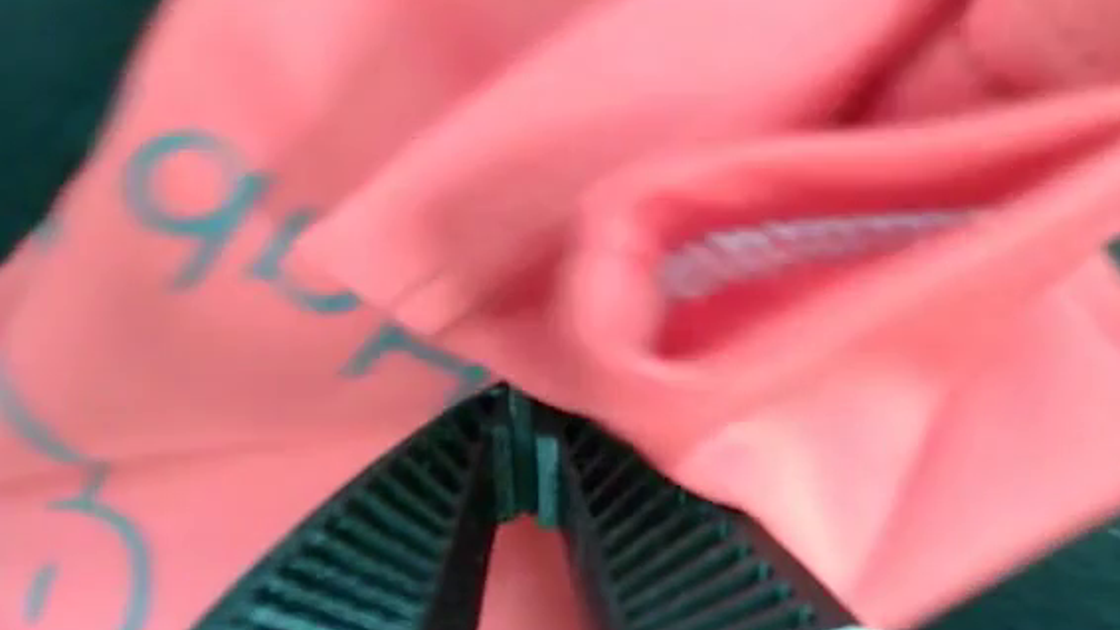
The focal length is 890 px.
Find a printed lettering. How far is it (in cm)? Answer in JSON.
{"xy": [208, 230], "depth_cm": 12.9}
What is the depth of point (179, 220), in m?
0.129
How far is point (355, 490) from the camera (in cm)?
10.5
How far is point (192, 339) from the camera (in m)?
0.131
